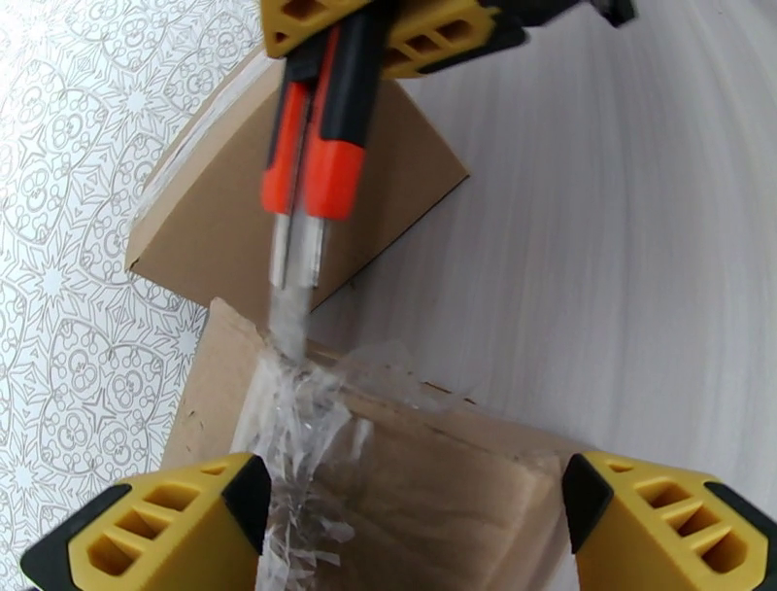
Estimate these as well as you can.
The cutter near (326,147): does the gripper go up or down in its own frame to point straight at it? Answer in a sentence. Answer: Shift up.
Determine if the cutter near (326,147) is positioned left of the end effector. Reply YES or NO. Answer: YES
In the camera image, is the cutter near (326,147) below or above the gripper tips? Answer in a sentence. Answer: The cutter near (326,147) appears above the gripper tips in the camera image.
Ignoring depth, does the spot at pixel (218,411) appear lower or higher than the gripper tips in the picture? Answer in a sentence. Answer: In the picture, the spot at pixel (218,411) appears higher than the gripper tips.
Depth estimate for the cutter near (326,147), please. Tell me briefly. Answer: 0.095 metres from the camera.
